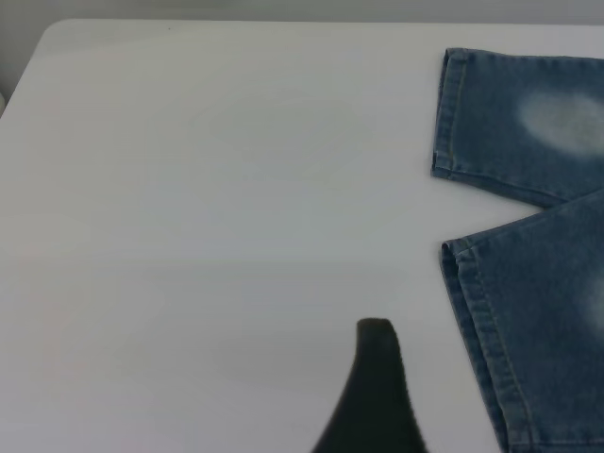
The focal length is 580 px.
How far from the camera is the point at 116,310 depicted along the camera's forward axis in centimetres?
45.7

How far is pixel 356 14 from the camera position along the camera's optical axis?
74.8 centimetres

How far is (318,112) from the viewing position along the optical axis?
61.1cm

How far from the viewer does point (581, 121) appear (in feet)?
1.956

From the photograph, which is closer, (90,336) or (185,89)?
(90,336)

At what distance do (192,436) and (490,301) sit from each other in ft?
0.815

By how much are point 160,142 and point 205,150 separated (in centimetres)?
4.5

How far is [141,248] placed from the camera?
0.495 m

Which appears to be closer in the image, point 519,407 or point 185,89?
point 519,407

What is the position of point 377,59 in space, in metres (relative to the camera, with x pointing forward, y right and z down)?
(0.667, 0.079, -0.200)

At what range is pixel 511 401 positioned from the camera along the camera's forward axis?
0.417 meters

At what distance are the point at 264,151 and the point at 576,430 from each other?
1.176 feet

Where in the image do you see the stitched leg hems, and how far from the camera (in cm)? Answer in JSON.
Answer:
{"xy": [472, 283], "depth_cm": 47.3}

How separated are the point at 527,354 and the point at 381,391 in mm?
378

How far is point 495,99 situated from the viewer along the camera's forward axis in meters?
0.617

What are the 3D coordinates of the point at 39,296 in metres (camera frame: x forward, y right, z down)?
(0.463, -0.214, 0.050)

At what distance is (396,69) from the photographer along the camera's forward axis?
65.6 centimetres
